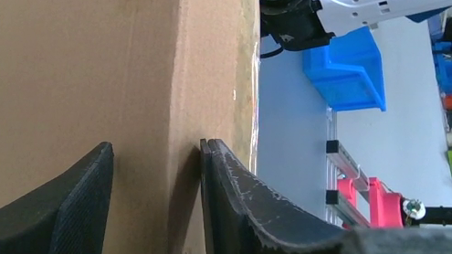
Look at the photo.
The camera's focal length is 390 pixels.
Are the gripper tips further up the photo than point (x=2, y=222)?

Yes

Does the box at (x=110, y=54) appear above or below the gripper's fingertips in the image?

Above

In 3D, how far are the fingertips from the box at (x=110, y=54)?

Approximately 5.2 cm

